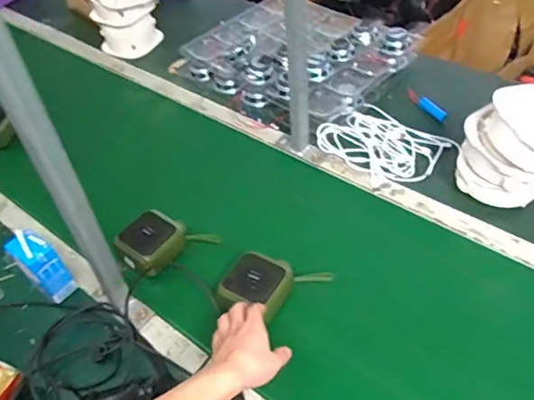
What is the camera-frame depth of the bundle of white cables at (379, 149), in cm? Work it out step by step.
Opposite edges: (321, 123), (432, 173)
Real size parallel to the image plane ≈ 23.1 cm
Size in pixels = √((432 − 321)² + (173 − 123)²) = 122 px
Focal length ≈ 500 px
Distance from the camera = focal length × real size / size in pixels = 500 × 23.1 / 122 = 94.7 cm
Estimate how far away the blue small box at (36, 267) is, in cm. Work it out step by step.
Opposite edges: (15, 231), (71, 294)
Real size parallel to the image plane ≈ 12.9 cm
Size in pixels = √((71 − 15)² + (294 − 231)²) = 84 px
Distance from the camera = focal length × real size / size in pixels = 500 × 12.9 / 84 = 76.8 cm
